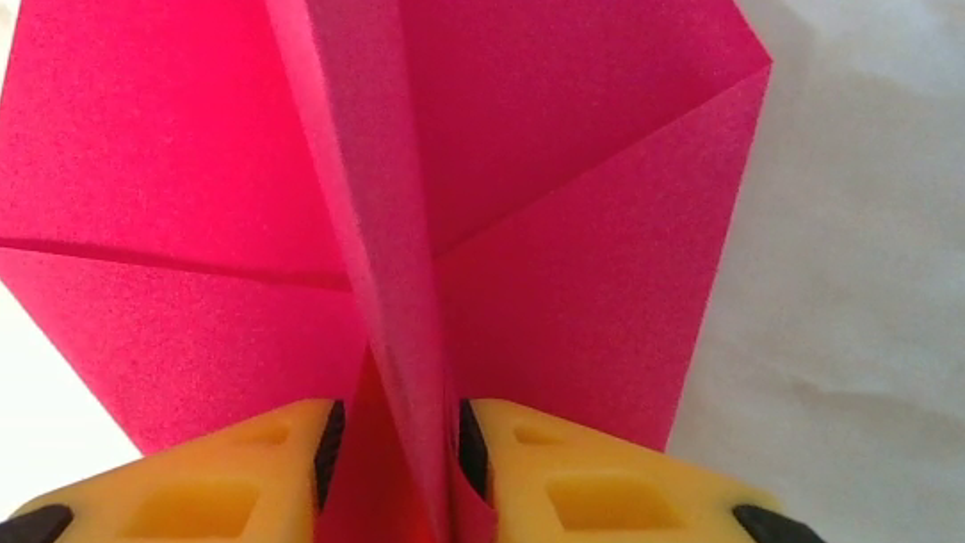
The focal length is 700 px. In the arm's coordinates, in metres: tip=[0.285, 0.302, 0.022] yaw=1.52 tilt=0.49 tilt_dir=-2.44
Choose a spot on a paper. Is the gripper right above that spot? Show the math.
Paper: pixel (243, 164)
Spot straight below the gripper: (407, 427)
Error right in the image ~ -0.026 m
Error up in the image ~ 0.036 m
Image right, in the arm's axes = (cos(yaw), sin(yaw)) = (cos(1.52), sin(1.52)) = (0.051, 0.999)
Image up, in the arm's axes = (-sin(yaw), cos(yaw)) = (-0.999, 0.051)
Move = error right * image right + error up * image up = -0.026 * (0.051, 0.999) + 0.036 * (-0.999, 0.051) = (-0.037, -0.024) m
Target = tip + move = (0.285, 0.302) + (-0.037, -0.024) = (0.248, 0.278) m
Distance to move = sqrt((-0.037)**2 + (-0.024)**2) = 0.044 m
Lined up (within 0.02 m)? 0.044 >= 0.02, so no
